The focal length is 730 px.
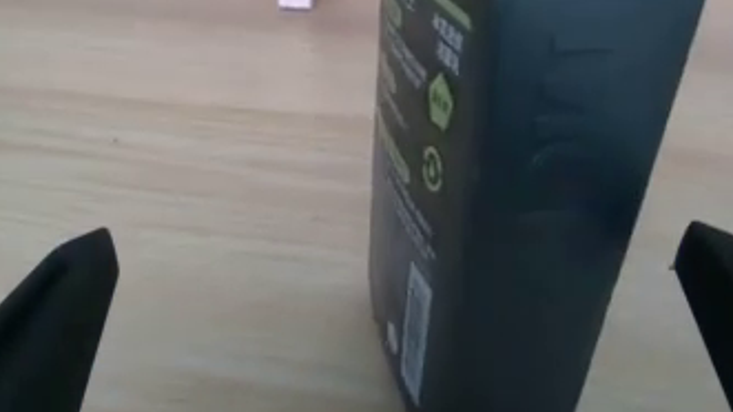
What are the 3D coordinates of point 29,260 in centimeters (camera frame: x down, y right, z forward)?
(1.6, -9.7, 20.7)

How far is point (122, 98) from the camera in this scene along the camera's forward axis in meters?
0.296

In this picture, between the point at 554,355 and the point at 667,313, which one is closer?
the point at 554,355

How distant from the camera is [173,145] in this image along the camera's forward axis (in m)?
0.265

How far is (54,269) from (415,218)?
0.210 feet

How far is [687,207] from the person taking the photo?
0.236 metres

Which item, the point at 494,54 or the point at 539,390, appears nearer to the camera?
the point at 494,54

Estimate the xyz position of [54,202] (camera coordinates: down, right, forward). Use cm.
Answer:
(-0.1, -10.1, 23.3)

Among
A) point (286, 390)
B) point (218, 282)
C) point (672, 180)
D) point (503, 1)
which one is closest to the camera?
point (503, 1)

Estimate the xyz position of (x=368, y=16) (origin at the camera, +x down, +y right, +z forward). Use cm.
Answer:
(-9.3, 0.0, 37.4)

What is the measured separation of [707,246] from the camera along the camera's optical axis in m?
0.113

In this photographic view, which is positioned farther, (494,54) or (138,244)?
(138,244)

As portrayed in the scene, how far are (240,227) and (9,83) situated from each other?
0.155m

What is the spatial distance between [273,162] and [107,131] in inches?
2.68

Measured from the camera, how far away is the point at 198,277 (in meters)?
0.201

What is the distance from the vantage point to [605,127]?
11.4cm

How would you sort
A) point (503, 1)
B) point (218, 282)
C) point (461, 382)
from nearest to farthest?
1. point (503, 1)
2. point (461, 382)
3. point (218, 282)

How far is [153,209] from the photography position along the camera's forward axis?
23.0 centimetres

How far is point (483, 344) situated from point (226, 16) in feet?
0.932

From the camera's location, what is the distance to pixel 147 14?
0.377 m

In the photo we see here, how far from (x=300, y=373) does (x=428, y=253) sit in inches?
2.18

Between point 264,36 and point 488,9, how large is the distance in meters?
0.265

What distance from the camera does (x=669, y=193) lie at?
0.796 feet
